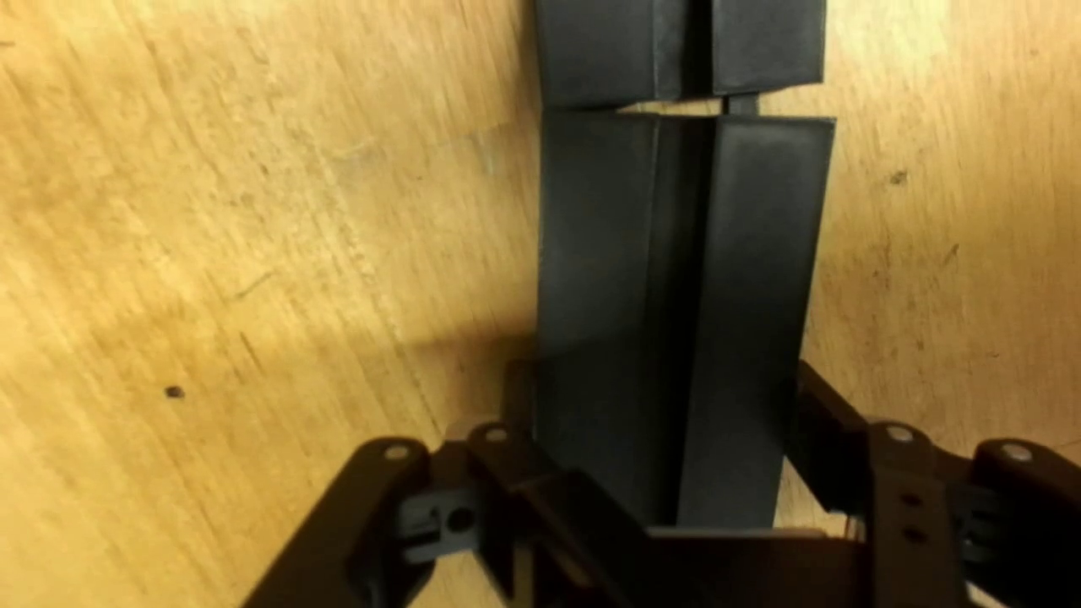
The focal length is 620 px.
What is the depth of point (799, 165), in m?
0.132
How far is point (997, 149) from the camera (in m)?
0.161
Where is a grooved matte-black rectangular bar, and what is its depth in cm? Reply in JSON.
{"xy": [771, 153], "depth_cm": 13.1}
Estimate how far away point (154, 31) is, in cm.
14.1
